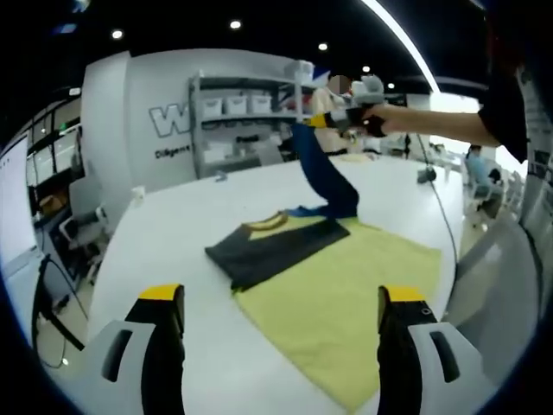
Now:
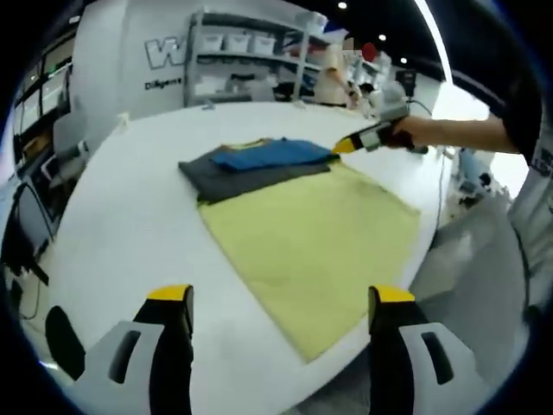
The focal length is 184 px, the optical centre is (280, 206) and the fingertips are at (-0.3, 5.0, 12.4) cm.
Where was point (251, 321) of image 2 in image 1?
[295, 387]
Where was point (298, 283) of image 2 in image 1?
[335, 350]
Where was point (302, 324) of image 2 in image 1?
[342, 384]
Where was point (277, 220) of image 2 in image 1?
[309, 297]
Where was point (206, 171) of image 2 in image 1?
[233, 256]
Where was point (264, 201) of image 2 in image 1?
[294, 278]
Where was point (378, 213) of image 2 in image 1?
[401, 264]
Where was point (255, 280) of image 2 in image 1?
[296, 354]
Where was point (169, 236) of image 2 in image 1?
[210, 323]
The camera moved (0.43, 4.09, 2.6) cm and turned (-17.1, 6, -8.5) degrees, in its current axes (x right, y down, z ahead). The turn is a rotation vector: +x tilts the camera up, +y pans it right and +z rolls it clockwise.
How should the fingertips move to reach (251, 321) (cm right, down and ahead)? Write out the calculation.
In image 1: (295, 387)
Lens distortion: too large to triangulate
Estimated depth ≈ 15.1 cm
Right of the camera ≈ -2.7 cm
Down from the camera ≈ 11.0 cm
Offset = (right, down, depth) - fingertips = (-2.7, 11.0, 15.1) - (-0.3, 5.0, 12.4) = (-2.4, 6.0, 2.7) cm
Would closing now pinch that exact spot? no
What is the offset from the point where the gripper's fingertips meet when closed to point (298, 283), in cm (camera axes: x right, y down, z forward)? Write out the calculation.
In image 1: (335, 350)
Lens distortion: too large to triangulate
Estimated depth ≈ 19.0 cm
Right of the camera ≈ 2.0 cm
Down from the camera ≈ 8.4 cm
Offset = (right, down, depth) - fingertips = (2.0, 8.4, 19.0) - (-0.3, 5.0, 12.4) = (2.3, 3.4, 6.6) cm
Would closing now pinch that exact spot? no
